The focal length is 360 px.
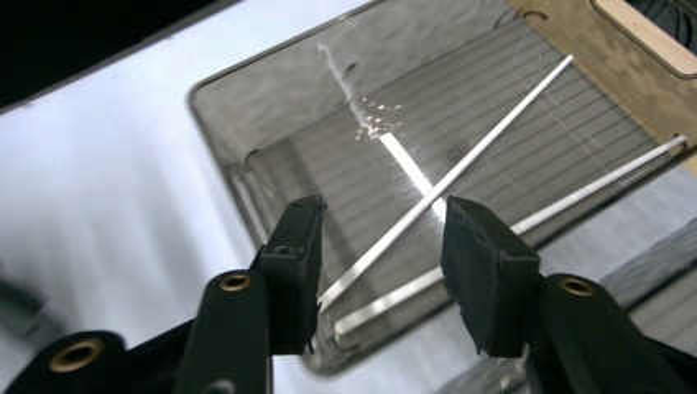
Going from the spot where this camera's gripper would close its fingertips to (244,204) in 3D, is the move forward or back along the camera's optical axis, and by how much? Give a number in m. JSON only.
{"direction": "forward", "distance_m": 0.054}

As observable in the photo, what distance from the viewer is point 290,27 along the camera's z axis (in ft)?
0.97

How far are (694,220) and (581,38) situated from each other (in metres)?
0.14

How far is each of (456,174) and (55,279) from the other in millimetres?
277

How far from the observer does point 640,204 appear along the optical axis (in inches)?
8.53

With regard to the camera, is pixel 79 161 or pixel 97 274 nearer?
pixel 97 274

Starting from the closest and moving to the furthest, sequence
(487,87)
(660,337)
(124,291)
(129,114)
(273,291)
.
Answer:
1. (273,291)
2. (660,337)
3. (124,291)
4. (487,87)
5. (129,114)

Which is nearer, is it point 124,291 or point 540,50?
point 124,291

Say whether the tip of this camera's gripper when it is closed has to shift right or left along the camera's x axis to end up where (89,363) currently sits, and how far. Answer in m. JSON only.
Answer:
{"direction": "left", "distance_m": 0.048}

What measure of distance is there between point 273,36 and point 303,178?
0.437ft

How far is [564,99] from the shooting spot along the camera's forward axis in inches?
9.68

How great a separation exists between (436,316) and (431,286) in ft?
0.06

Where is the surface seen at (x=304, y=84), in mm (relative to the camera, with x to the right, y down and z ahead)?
(-27, -71, 225)

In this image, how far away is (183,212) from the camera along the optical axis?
9.71 inches

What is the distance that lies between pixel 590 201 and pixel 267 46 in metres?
0.26

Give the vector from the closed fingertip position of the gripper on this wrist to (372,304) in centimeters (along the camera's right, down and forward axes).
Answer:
(0.5, 5.7, 9.7)

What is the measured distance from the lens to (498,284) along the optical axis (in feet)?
0.23

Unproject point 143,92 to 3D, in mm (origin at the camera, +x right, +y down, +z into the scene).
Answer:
(-165, -85, 287)

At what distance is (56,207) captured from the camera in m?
0.26

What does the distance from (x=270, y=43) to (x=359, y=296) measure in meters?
0.21

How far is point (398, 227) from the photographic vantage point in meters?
0.22

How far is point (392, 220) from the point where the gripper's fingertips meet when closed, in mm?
116

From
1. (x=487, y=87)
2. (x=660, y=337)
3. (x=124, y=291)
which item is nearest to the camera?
(x=660, y=337)

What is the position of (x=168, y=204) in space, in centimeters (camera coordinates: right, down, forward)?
(-12.6, 0.5, 25.0)

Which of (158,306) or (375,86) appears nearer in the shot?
(158,306)

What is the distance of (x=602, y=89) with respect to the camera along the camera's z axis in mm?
246

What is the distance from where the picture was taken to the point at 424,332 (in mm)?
204
